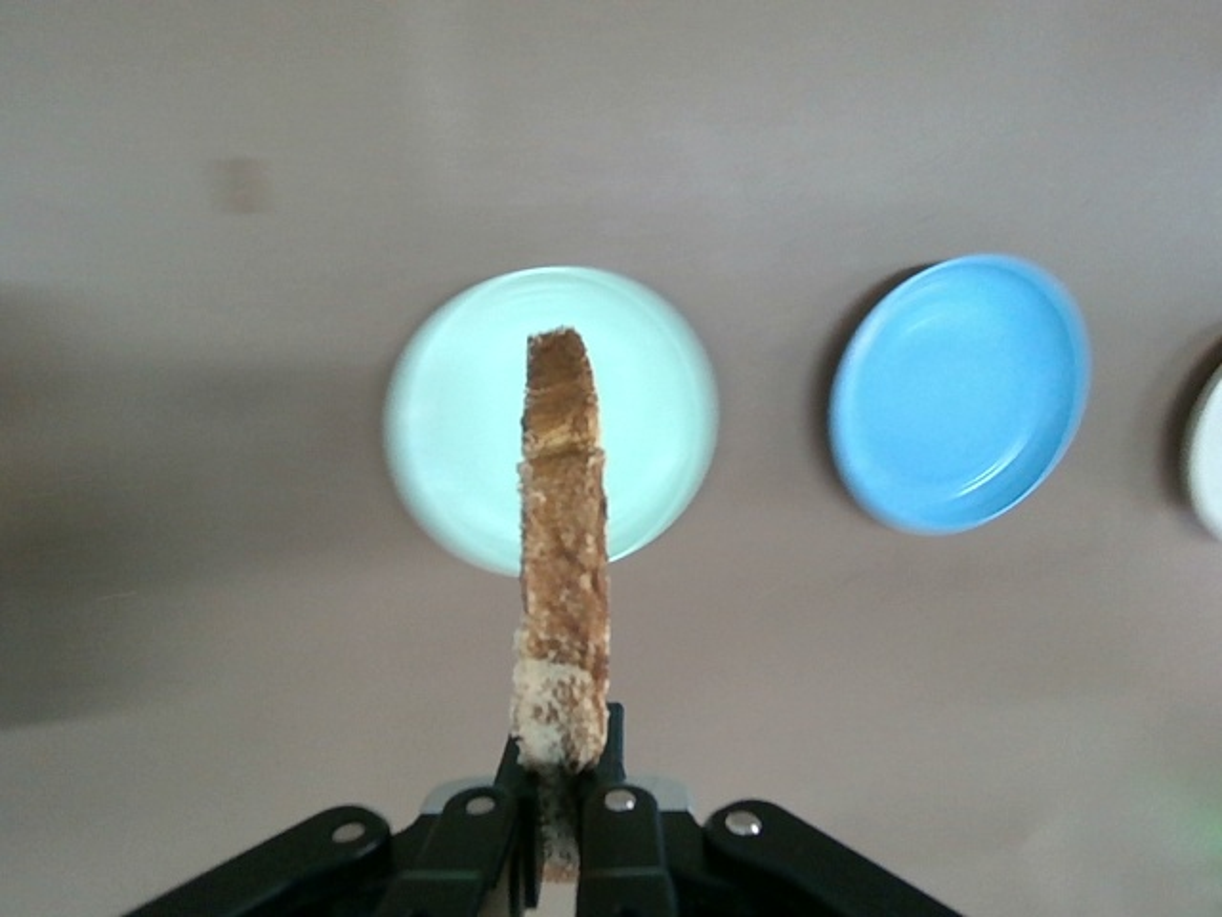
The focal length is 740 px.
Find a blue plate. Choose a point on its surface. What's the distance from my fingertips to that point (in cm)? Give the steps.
Where the fingertips would meet: pixel (570, 746), depth: about 16.4 cm
Blue plate: pixel (961, 383), depth: about 53.7 cm
Forward = object depth - fingertip depth = 53.7 - 16.4 = 37.3 cm
Right of the fingertips: about 26.1 cm
Down from the fingertips: about -12.3 cm
Distance = sqrt(forward^2 + right^2 + down^2) = sqrt(37.3^2 + 26.1^2 + (-12.3)^2) = 47.2 cm
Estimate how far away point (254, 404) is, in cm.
45.0
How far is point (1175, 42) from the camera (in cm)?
50.8
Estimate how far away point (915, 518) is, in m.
0.54
